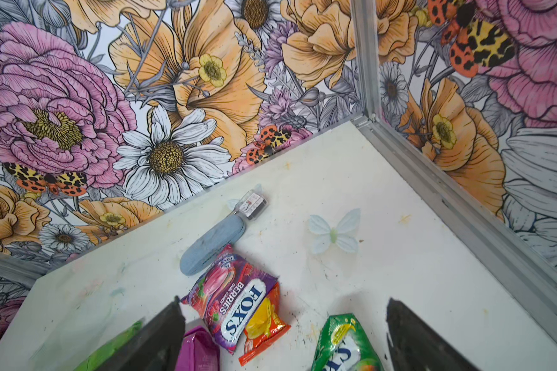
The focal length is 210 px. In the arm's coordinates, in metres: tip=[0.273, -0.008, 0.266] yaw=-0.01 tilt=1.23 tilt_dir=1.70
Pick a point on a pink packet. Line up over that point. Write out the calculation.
Pink packet: at (200, 352)
Where the gripper would land: (350, 364)
Error right in the picture ~ -0.208 m
Error up in the picture ~ 0.021 m
Picture right, in the arm's axes = (cos(yaw), sin(yaw)) = (cos(-0.01), sin(-0.01)) = (1.000, -0.010)
Picture up, in the arm's axes = (-sin(yaw), cos(yaw)) = (0.010, 1.000)
Move = error right * picture right + error up * picture up = -0.208 * (1.000, -0.010) + 0.021 * (0.010, 1.000) = (-0.208, 0.023) m
New position = tip + move = (0.273, -0.008) + (-0.208, 0.023) = (0.065, 0.015) m
Length of the move = sqrt((-0.208)**2 + 0.023**2) = 0.209 m
Lined up before the move (within 0.02 m)? 0.209 >= 0.02, so no
